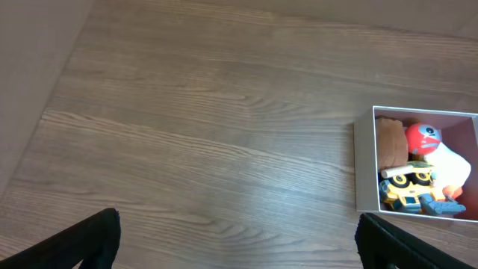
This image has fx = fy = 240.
[INFO] range to the brown plush from gripper tips (inches): 17.6
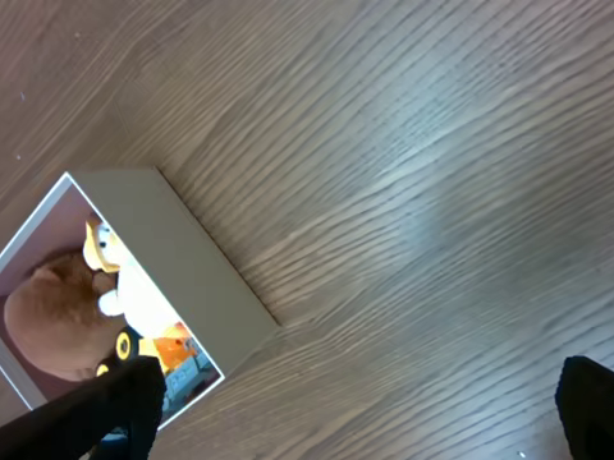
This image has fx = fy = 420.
[INFO] range to the brown plush at pixel (60, 331) from gripper tips (inches): 14.5
